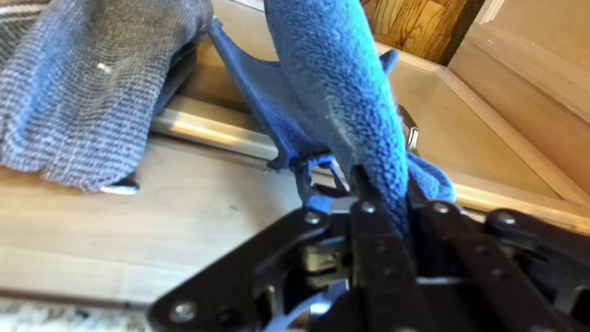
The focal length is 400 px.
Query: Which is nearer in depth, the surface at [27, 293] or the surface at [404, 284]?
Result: surface at [404, 284]
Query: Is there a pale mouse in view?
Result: no
